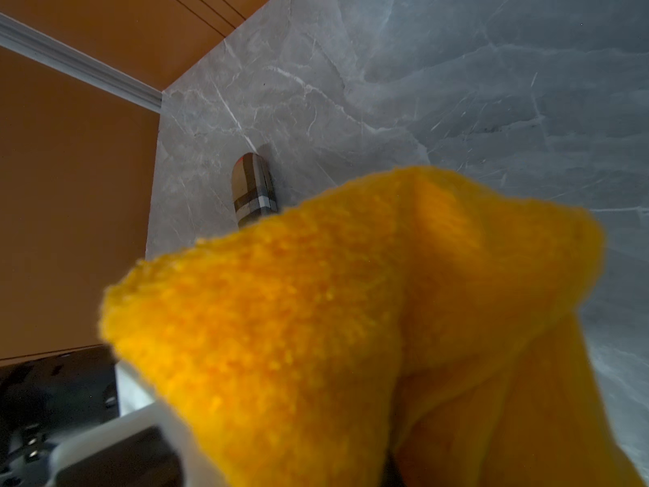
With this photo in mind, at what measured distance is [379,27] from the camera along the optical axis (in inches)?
13.00

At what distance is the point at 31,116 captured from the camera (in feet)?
2.070

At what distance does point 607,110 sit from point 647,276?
0.382ft

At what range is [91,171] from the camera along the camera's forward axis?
70.4cm

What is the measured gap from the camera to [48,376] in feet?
0.489

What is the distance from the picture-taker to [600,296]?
0.609 feet

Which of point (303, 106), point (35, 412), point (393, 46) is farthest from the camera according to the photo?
point (303, 106)

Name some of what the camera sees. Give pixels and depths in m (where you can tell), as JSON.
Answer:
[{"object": "brown plaid case", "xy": [252, 189], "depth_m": 0.407}, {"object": "cloth", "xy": [338, 315]}]

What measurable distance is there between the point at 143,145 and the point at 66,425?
32.09 inches

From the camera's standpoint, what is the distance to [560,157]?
206 mm

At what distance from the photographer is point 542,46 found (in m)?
0.220

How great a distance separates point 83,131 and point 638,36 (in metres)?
0.968

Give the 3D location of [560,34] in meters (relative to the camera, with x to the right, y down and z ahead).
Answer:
(0.198, -0.163, 0.213)

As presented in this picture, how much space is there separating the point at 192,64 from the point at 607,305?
85.7cm

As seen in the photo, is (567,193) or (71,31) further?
(71,31)

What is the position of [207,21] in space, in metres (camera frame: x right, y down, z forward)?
(-0.239, -0.424, 0.566)

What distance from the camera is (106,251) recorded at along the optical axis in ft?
2.368

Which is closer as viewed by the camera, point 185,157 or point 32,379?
point 32,379
